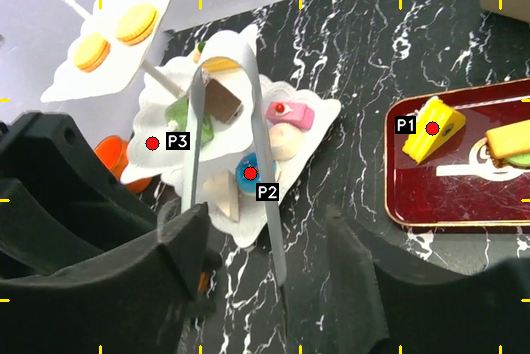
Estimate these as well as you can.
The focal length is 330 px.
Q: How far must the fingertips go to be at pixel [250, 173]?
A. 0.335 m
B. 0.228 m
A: A
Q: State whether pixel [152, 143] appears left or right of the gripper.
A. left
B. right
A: A
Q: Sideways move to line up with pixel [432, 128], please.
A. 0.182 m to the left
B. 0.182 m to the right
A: B
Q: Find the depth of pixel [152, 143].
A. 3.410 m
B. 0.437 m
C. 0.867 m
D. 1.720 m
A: B
